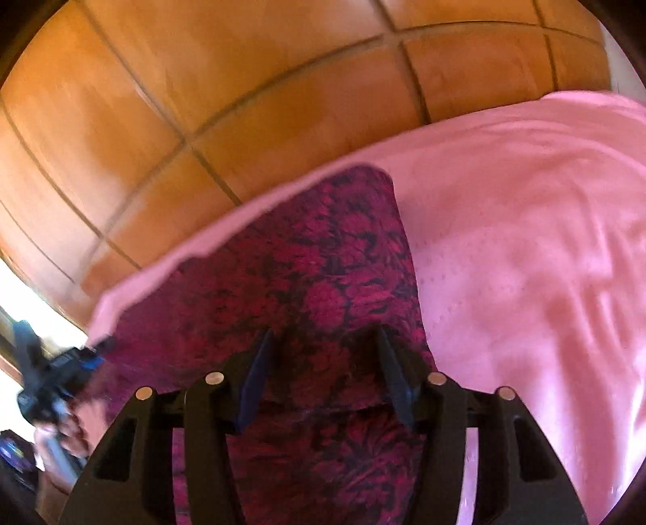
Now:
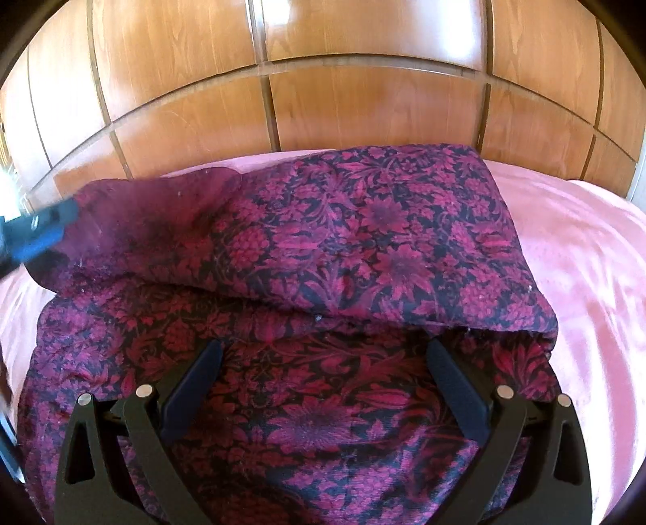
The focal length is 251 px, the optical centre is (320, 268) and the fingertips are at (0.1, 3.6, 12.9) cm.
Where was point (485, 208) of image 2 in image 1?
[359, 252]
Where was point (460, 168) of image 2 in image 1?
[337, 206]
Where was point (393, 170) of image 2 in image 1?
[269, 238]
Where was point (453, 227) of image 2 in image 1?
[309, 293]
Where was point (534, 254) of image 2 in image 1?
[462, 256]
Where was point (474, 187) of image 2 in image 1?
[349, 226]
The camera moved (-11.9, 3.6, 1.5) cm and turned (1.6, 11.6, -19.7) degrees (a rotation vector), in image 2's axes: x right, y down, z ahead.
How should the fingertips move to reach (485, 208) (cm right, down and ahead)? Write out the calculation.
In image 1: (359, 252)
Lens distortion: too large to triangulate
Depth by eye ≈ 13.0 cm
Right of the camera ≈ 10.4 cm
Down from the camera ≈ -3.7 cm
From the fingertips = (right, down, depth) - fingertips = (10.4, -3.7, 13.0) - (0.1, 3.6, 12.9) = (10.3, -7.3, 0.1) cm
Between the fingers? no
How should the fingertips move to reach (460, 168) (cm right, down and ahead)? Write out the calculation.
In image 1: (337, 206)
Lens distortion: too large to triangulate
Depth by eye ≈ 14.9 cm
Right of the camera ≈ 10.1 cm
Down from the camera ≈ -7.2 cm
From the fingertips = (right, down, depth) - fingertips = (10.1, -7.2, 14.9) - (0.1, 3.6, 12.9) = (10.0, -10.8, 2.0) cm
Between the fingers? no
